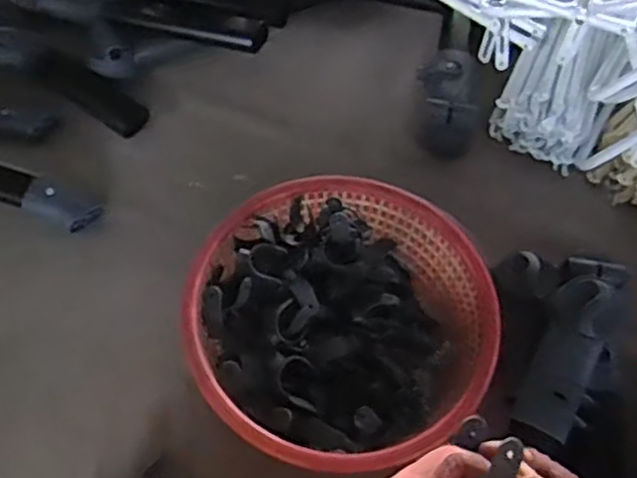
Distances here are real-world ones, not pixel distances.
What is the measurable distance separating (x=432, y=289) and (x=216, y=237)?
24.6 cm

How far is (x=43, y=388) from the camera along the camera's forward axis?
702 mm

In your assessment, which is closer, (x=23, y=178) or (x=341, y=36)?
(x=23, y=178)

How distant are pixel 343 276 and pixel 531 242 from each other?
0.290 meters

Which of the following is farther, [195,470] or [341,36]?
[341,36]

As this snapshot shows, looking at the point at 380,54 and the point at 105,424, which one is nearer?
the point at 105,424

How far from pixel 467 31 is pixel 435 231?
40.0 cm

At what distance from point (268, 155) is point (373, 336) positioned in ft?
1.024

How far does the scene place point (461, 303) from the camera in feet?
2.355

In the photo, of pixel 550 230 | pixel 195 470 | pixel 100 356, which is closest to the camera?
pixel 195 470

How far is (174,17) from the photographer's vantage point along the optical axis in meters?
0.930

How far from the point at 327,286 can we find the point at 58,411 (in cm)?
30.1

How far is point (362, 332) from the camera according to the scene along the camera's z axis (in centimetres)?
69.4

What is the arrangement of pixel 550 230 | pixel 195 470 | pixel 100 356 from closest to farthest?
pixel 195 470
pixel 100 356
pixel 550 230

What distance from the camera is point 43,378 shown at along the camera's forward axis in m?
0.708

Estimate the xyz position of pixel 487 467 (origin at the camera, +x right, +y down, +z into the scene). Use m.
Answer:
(0.099, 0.133, 0.399)

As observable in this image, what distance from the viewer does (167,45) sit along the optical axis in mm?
927

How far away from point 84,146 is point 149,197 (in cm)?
10.5

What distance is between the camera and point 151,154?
86.8 cm

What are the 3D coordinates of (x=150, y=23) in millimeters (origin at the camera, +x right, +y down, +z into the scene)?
(-227, -290, 928)

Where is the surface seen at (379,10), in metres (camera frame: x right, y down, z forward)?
(0.084, -0.317, 0.957)

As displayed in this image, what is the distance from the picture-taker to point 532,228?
2.853ft

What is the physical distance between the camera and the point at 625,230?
849 mm
